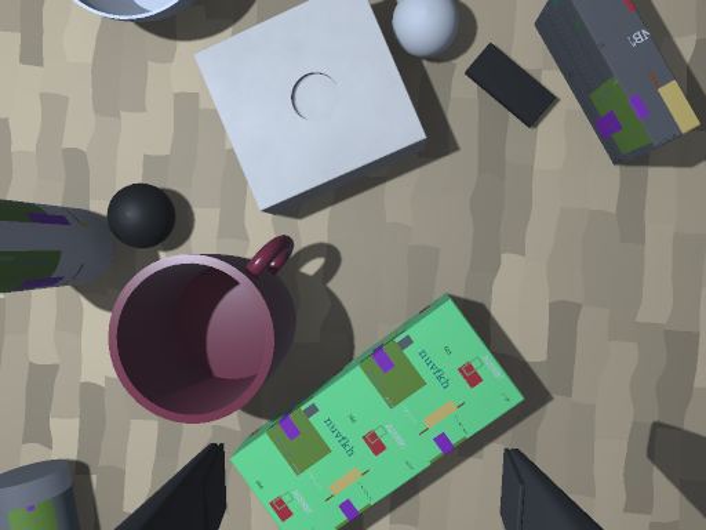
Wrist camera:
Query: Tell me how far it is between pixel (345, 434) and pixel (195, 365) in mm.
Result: 121
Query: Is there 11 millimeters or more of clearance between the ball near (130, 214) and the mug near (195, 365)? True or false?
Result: True
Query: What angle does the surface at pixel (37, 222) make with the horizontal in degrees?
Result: 90
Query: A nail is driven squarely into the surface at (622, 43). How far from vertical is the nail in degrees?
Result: 0
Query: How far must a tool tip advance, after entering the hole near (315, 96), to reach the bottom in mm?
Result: 4
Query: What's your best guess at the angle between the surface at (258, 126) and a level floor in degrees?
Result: 0
